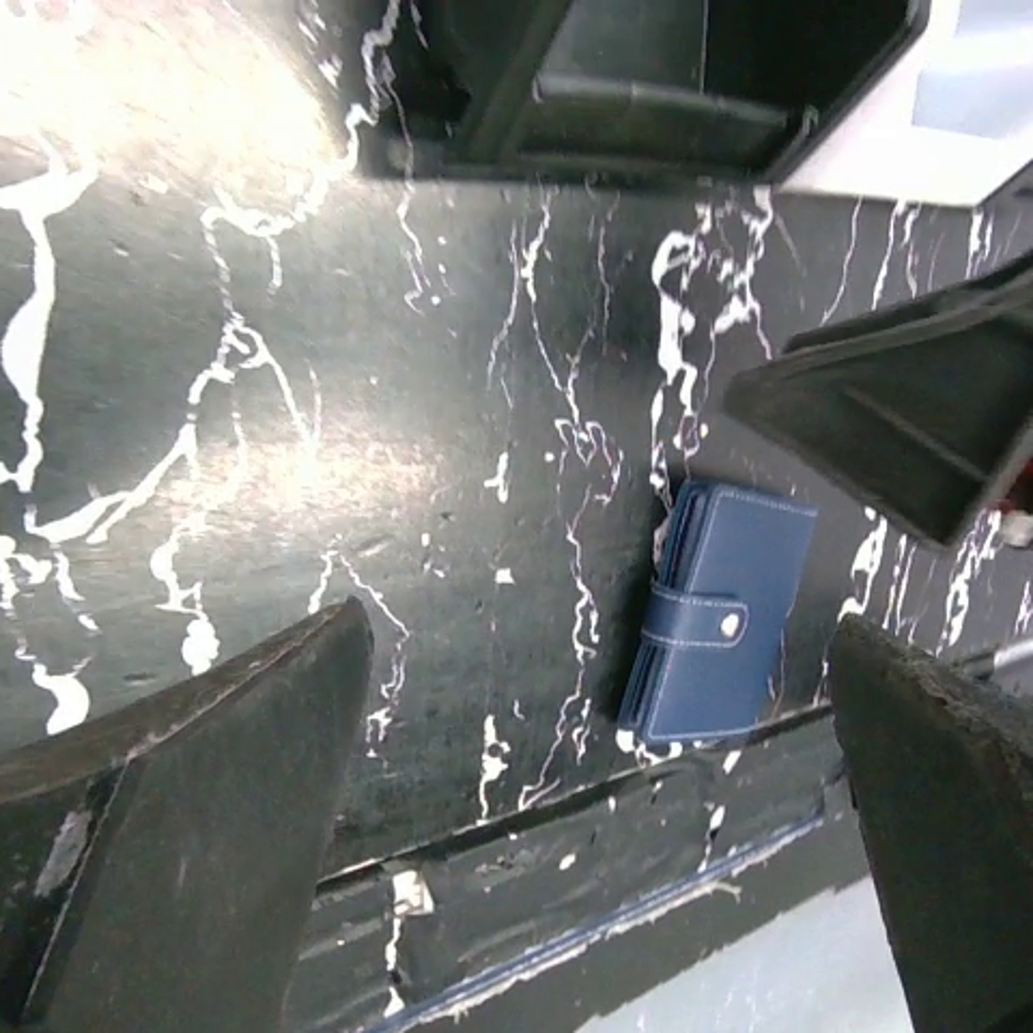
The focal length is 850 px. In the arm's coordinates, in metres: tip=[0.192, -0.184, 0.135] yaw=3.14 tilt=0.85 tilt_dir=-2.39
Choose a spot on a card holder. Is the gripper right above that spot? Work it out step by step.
Card holder: at (722, 592)
Where the gripper would land: (326, 481)
Error right in the picture ≈ 0.141 m
Error up in the picture ≈ -0.066 m
Picture right, in the arm's axes = (cos(yaw), sin(yaw)) = (cos(3.14), sin(3.14)) = (-1.000, 0.002)
Picture up, in the arm's axes = (-sin(yaw), cos(yaw)) = (-0.002, -1.000)
Move = error right × picture right + error up × picture up = 0.141 × (-1.000, 0.002) + (-0.066) × (-0.002, -1.000) = (-0.141, 0.066) m
New position = tip + move = (0.192, -0.184) + (-0.141, 0.066) = (0.051, -0.118) m
Distance to move = √((-0.141)² + 0.066²) = 0.156 m
Lined up (within 0.02 m)? 0.156 ≥ 0.02, so no
